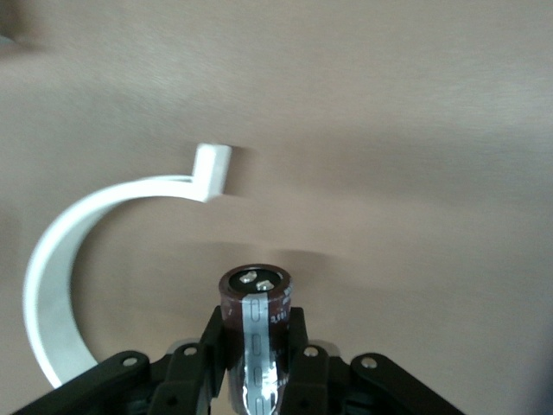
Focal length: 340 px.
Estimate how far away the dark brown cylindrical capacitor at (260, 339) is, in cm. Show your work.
Real size: about 2.4 cm
Edges: (227, 339), (286, 339)
Size in the image = 286 - 227 = 59 px
Distance = focal length * real size / size in the image = 340 * 2.4 / 59 = 13.8 cm
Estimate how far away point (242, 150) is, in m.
0.17
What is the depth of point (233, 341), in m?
0.13
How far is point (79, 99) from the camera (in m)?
0.17
